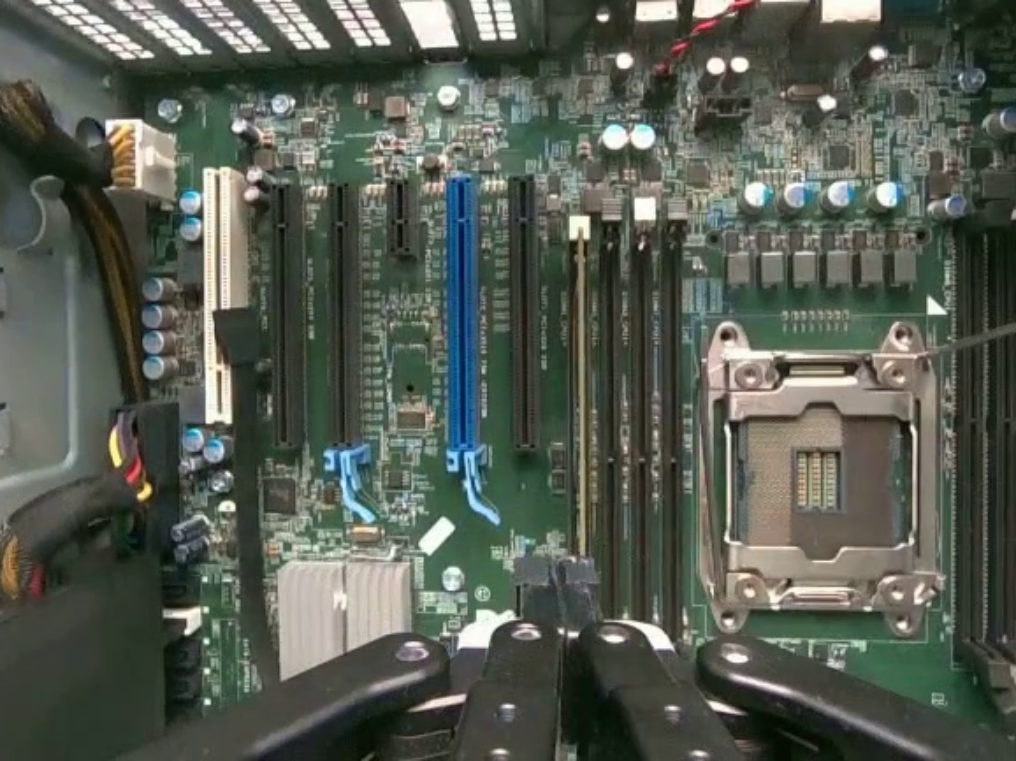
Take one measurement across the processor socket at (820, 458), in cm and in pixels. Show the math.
True span ~ 8.3 cm
Endpoints: (819, 608), (822, 351)
Span in pixels = sqrt((822 - 819)**2 + (608 - 351)**2) = 257 px
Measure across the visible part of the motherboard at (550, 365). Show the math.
True span ~ 27.0 cm
Endpoints: (148, 363), (954, 369)
Span in pixels = sqrt((954 - 148)**2 + (369 - 363)**2) = 806 px
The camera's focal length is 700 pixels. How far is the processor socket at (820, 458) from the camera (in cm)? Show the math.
Depth = focal length * true span / span in pixels = 700 * 8.3 / 257 = 22.6 cm
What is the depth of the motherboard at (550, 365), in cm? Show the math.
Depth = focal length * true span / span in pixels = 700 * 27.0 / 806 = 23.4 cm
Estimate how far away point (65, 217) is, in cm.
20.7
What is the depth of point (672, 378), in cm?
22.9
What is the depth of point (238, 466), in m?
0.23
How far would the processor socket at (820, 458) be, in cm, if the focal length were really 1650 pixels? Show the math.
Depth = focal length * true span / span in pixels = 1650 * 8.3 / 257 = 53.3 cm
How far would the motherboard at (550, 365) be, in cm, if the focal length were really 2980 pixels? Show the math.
Depth = focal length * true span / span in pixels = 2980 * 27.0 / 806 = 99.8 cm
